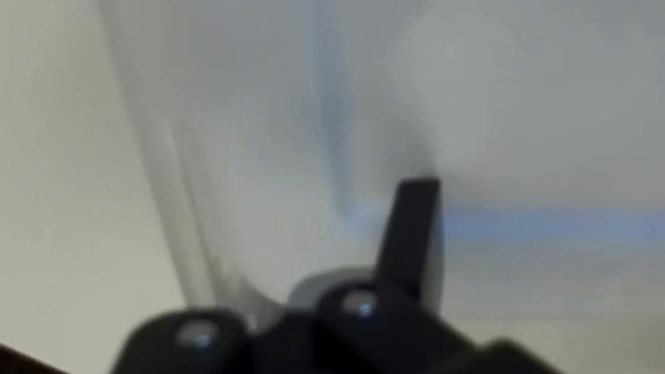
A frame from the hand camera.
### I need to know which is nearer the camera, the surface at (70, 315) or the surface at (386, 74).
the surface at (386, 74)

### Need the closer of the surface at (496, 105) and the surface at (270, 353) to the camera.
the surface at (270, 353)

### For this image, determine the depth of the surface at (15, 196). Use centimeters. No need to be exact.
28 cm

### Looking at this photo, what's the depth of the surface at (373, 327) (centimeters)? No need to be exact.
11 cm

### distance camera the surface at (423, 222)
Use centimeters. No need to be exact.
14 cm

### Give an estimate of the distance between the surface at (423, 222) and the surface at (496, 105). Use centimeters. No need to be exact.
4 cm

